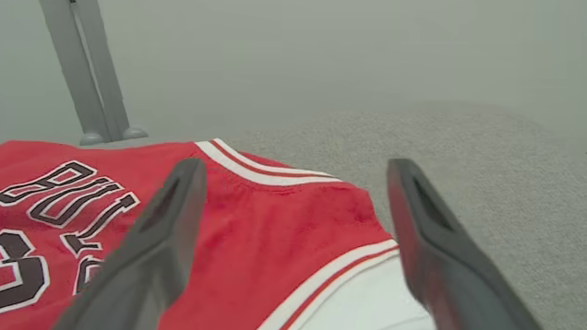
Measured from the camera, the farther of the surface at (86, 39) and the surface at (317, 122) is the surface at (86, 39).
The surface at (368, 304) sits 260 millimeters from the camera.
From the surface at (519, 49) to the surface at (449, 171) it is 521 millimeters.
The photo places the surface at (449, 171) at a depth of 375 millimeters.
